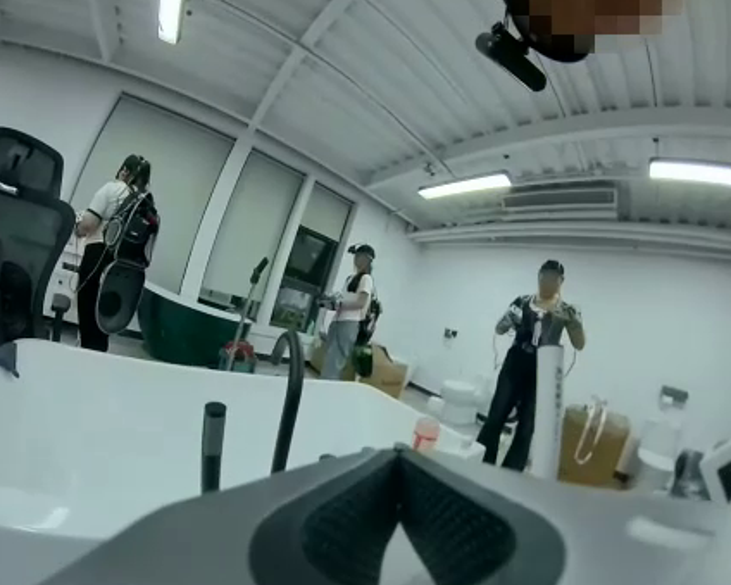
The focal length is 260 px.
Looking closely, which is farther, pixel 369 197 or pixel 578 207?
pixel 369 197

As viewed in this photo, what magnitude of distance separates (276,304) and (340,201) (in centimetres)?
174.7

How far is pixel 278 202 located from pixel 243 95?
1.334m

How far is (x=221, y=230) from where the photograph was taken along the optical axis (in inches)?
115.09

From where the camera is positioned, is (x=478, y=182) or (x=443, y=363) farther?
(x=443, y=363)

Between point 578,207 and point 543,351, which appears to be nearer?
point 543,351

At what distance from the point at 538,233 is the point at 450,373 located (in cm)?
220.5

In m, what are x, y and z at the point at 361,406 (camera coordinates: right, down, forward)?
(-0.027, 0.550, 1.182)

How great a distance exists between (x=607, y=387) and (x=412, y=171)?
3212 millimetres

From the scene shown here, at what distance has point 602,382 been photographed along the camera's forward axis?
1.982m

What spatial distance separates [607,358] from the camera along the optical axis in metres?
2.013

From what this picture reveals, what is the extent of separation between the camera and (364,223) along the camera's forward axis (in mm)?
3874

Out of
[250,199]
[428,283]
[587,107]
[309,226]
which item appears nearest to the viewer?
[587,107]

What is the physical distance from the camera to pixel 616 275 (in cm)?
214.9

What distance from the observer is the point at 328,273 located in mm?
3783

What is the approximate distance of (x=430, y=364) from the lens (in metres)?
3.753

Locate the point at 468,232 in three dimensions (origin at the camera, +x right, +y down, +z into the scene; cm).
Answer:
(141.0, -86.1, 341.5)

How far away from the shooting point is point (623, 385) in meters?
1.805

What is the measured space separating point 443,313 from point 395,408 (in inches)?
115.93

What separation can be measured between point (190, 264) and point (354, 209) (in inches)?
90.63

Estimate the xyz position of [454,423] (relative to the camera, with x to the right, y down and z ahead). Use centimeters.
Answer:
(94.9, 141.7, 248.2)

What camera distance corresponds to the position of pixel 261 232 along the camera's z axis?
3.191 meters

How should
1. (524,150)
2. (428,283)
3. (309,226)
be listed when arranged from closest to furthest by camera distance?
(524,150) → (309,226) → (428,283)
